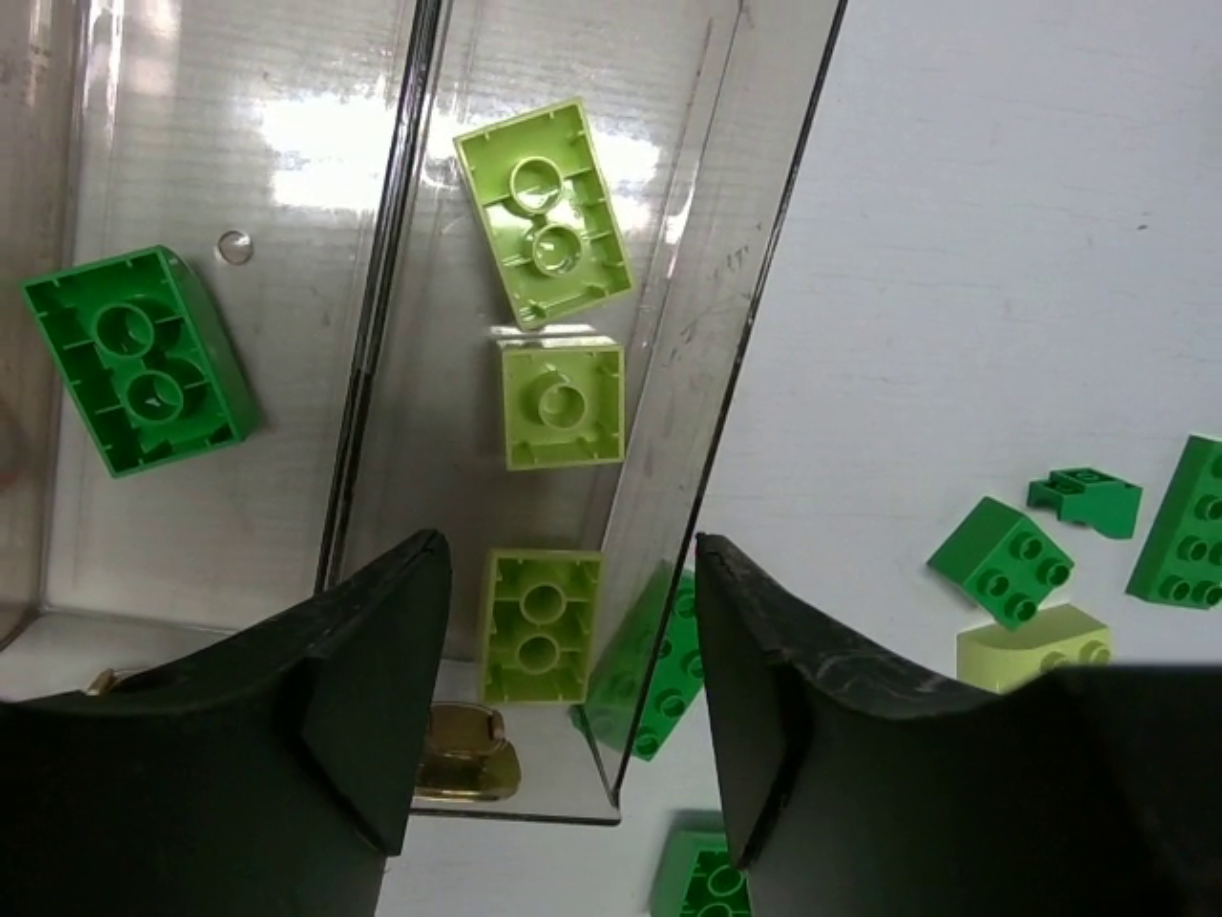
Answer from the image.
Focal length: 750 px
Estimate the width of the dark green lego near (999, 554): is it below 0.61 inches?
A. Yes
B. No
=> B
Toward the dark green lego near (999, 554), does the green brick near (128, 323) need to move up or down in the image?
A. up
B. down
=> B
The yellow-green lego near (999, 658) is the goal; which way does the green brick near (128, 323) move relative to the camera: farther or closer?
A. farther
B. closer
=> A
